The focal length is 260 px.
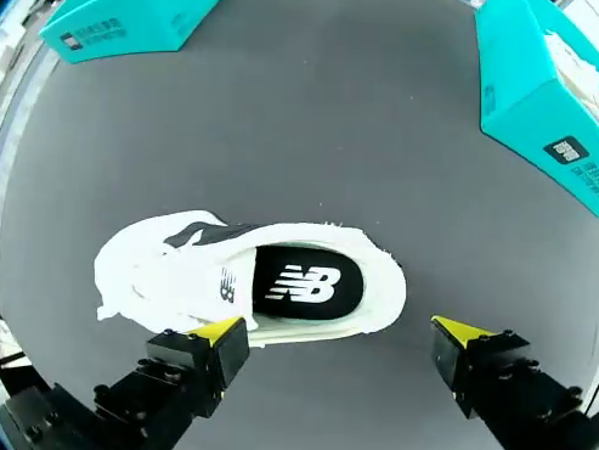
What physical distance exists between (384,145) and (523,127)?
17.7 cm

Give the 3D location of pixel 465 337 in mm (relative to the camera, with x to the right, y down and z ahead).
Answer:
(61, 43, 74)

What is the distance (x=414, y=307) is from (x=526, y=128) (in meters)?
0.251

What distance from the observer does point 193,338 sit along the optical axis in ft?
0.273

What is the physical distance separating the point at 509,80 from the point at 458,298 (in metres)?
0.265

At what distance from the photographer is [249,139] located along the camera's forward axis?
0.839 ft

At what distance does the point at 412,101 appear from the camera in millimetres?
253

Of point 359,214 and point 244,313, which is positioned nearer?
point 244,313

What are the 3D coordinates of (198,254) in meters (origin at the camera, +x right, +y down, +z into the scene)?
(-0.069, 0.020, 0.164)

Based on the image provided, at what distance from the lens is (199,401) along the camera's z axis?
0.220 ft

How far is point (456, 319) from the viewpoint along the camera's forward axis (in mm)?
233

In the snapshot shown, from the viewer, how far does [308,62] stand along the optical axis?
0.261m

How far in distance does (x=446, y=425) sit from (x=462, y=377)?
0.294 m

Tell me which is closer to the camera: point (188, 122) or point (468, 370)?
point (468, 370)

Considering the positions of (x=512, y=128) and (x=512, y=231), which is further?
(x=512, y=231)

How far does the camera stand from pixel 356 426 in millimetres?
226

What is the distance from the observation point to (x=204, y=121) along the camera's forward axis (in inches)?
10.22
